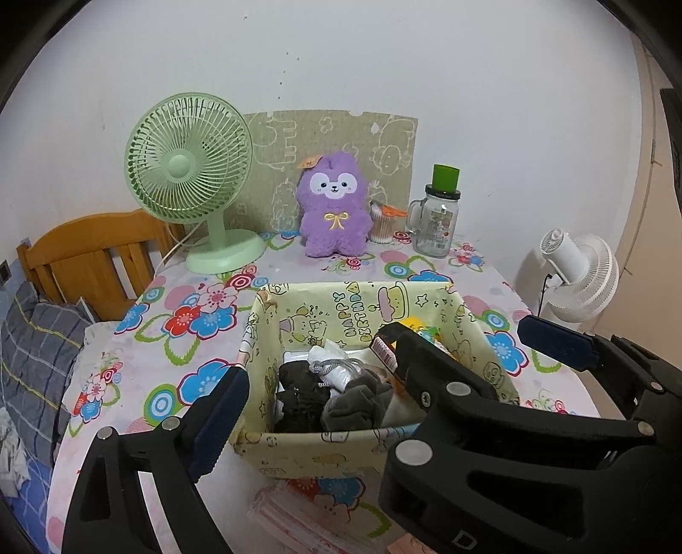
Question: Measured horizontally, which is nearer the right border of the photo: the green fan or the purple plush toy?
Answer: The purple plush toy

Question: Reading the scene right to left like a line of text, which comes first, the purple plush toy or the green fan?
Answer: The purple plush toy

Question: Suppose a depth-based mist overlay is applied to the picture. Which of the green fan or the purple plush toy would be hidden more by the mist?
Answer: The purple plush toy

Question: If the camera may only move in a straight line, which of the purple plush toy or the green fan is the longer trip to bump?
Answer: The purple plush toy

